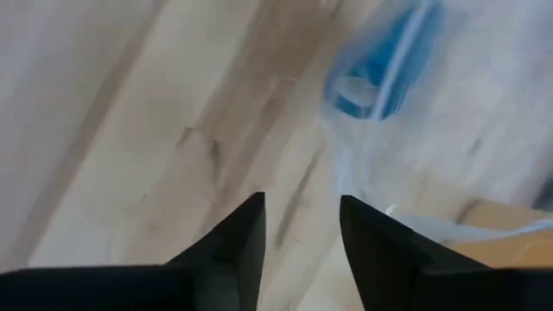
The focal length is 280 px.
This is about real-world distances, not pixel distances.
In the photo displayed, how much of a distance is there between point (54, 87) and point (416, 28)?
284mm

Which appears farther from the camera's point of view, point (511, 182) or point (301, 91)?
point (511, 182)

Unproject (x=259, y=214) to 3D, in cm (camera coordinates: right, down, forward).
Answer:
(-0.6, 1.8, 8.5)

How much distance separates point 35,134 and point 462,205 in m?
0.445

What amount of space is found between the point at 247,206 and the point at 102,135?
0.131m

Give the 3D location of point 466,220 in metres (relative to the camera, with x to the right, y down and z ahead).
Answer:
(0.243, 0.083, 0.358)

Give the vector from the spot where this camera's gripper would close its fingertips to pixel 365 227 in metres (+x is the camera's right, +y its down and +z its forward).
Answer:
(0.015, 0.002, -0.029)

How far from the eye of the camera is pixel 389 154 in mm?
285

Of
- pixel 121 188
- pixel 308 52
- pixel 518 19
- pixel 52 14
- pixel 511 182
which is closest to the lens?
pixel 52 14

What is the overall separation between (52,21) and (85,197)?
102 millimetres

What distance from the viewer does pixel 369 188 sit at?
285mm

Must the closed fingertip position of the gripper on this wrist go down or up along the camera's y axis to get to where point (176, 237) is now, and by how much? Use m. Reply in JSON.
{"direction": "down", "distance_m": 0.042}

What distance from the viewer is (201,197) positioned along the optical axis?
0.688 feet

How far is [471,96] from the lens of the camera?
31.7 cm

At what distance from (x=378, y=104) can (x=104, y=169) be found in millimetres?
230

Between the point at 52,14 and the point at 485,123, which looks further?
the point at 485,123

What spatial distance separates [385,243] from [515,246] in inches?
13.19

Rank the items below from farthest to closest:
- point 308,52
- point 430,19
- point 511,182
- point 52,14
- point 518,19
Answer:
point 511,182 > point 518,19 > point 430,19 > point 308,52 > point 52,14

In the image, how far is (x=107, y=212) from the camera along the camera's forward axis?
0.184 metres

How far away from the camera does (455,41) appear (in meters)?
0.283

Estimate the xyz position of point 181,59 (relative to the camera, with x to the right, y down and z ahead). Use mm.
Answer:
(-62, -63, 180)

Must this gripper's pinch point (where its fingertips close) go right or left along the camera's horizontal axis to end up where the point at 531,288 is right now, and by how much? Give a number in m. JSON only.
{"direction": "right", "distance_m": 0.022}

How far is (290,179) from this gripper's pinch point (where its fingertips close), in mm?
131

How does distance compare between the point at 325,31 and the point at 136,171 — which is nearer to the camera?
the point at 136,171

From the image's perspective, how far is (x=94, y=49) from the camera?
0.521ft

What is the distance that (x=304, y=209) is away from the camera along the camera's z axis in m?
0.255

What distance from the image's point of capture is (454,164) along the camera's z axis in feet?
1.111
